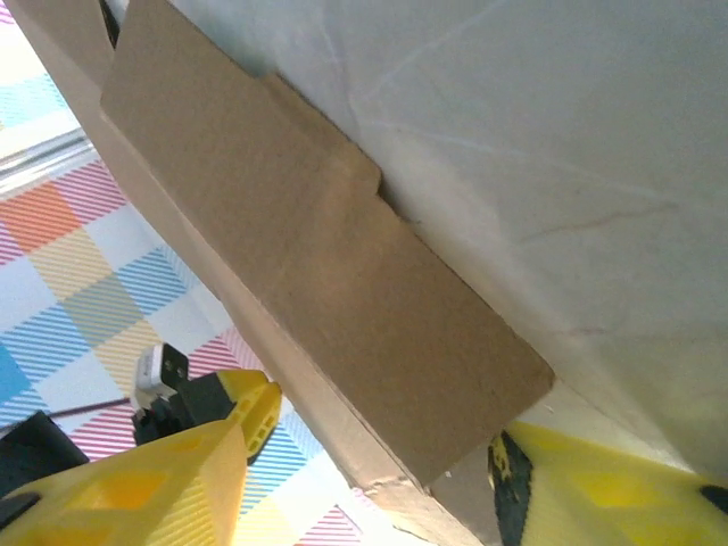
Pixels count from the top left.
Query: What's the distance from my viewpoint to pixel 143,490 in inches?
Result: about 2.9 inches
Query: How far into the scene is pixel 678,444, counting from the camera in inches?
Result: about 2.5 inches
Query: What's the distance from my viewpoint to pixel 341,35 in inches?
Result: about 2.9 inches
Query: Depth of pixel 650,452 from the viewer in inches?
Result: about 2.8 inches
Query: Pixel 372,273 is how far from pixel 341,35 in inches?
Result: about 1.7 inches
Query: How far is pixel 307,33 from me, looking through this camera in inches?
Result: about 3.2 inches
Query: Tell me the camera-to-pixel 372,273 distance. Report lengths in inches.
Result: about 3.6 inches
